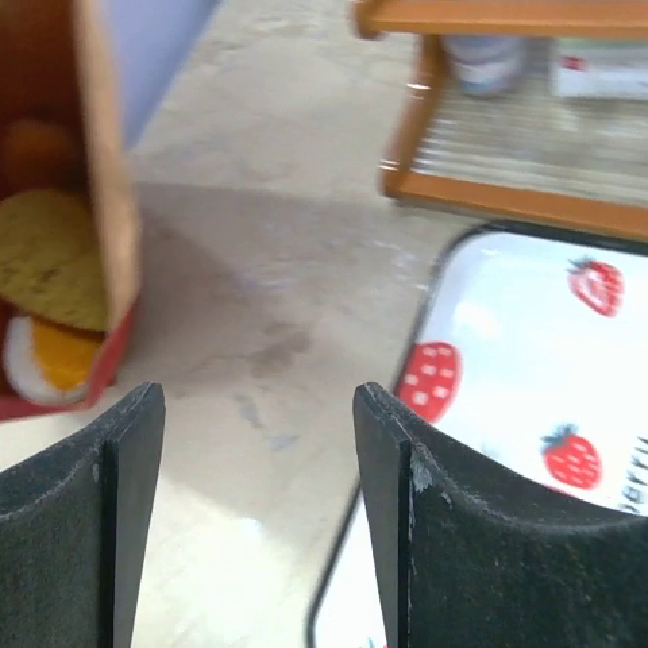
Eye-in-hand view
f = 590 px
how far is the white strawberry-print tray at column 613, row 363 in front of gripper along the direction its pointing
14 cm
How far left/right must the TCP travel to sit in line with the white strawberry-print tray at column 613, row 363?
23 cm to the right
